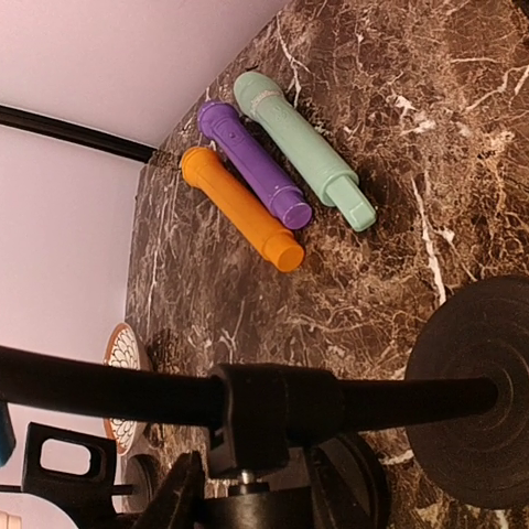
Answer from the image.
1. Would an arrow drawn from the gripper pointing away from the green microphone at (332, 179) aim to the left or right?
Left.
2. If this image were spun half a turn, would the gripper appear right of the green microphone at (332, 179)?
Yes.
